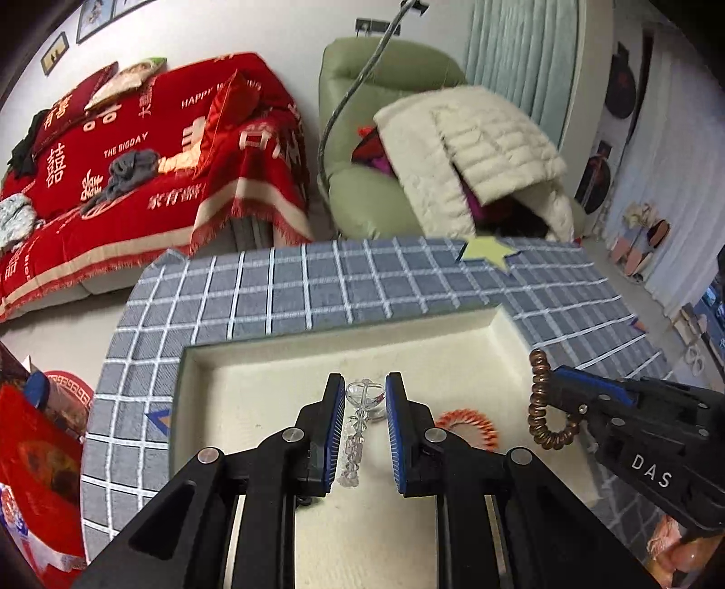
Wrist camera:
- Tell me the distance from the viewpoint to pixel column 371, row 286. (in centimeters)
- 30.5 cm
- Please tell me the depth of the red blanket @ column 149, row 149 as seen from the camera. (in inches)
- 32.9 in
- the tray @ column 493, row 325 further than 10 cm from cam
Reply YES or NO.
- YES
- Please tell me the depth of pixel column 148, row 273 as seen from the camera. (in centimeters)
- 29.5 cm
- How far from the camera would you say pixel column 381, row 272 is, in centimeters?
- 32.2 cm
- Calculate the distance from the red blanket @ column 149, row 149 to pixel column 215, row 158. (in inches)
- 27.1 in
